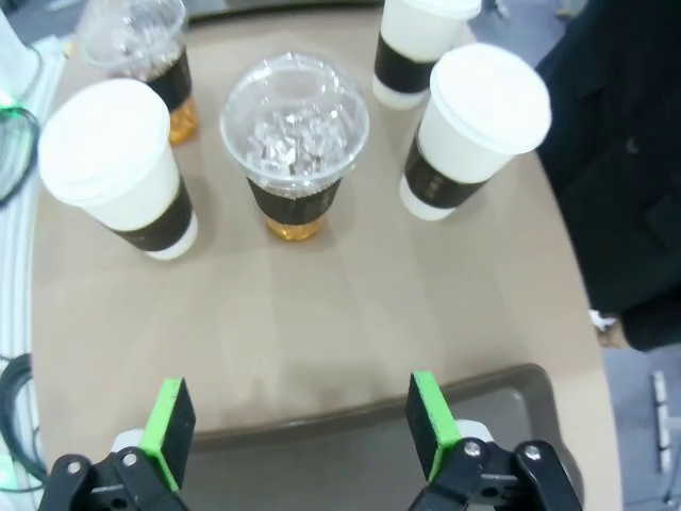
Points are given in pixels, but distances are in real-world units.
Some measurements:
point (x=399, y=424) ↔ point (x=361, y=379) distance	0.053 meters
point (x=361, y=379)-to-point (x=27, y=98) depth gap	0.192 meters
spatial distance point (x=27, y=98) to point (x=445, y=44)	0.748 meters
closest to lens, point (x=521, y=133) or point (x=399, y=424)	Point (x=521, y=133)
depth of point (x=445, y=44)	0.308 meters
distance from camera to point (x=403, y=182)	0.359 meters
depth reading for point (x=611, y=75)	0.321 meters
